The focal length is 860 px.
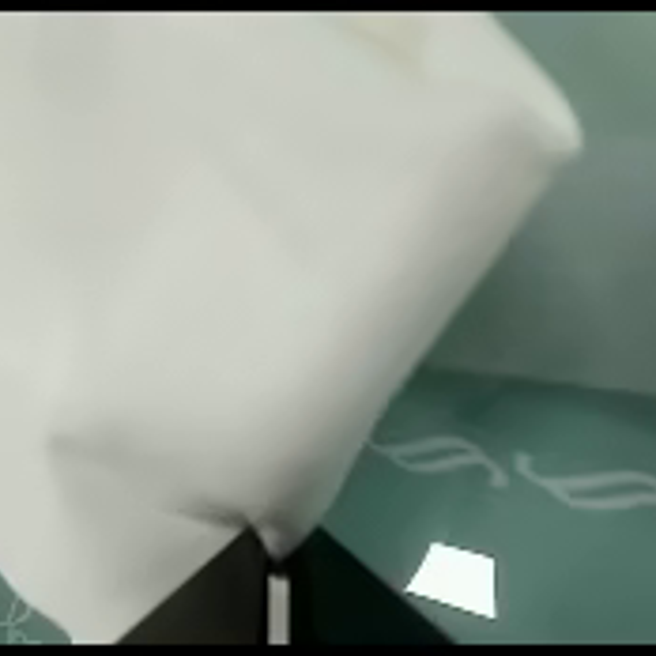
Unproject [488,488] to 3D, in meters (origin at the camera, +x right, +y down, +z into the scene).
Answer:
(0.034, 0.034, 0.182)

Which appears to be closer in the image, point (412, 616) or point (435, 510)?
point (412, 616)

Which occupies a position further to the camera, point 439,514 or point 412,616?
point 439,514

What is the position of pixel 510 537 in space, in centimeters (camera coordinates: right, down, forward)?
(3.8, 4.4, 18.2)

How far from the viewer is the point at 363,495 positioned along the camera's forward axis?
0.205m

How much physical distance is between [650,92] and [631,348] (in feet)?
0.139

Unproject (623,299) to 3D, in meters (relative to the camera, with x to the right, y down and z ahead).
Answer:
(0.050, -0.005, 0.151)

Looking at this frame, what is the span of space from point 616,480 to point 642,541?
1.2cm

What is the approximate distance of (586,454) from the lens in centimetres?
16.5

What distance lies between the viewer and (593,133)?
0.476ft

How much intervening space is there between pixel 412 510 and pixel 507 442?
33mm

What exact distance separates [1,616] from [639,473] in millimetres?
302

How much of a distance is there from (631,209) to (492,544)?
3.09 inches

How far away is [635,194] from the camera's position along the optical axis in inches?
5.66

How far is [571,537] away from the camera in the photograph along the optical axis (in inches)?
6.80

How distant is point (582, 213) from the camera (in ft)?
0.495

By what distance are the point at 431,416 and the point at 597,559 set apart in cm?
4.3

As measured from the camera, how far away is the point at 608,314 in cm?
15.4

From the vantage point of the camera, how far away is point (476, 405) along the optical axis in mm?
178

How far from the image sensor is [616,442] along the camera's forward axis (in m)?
0.161
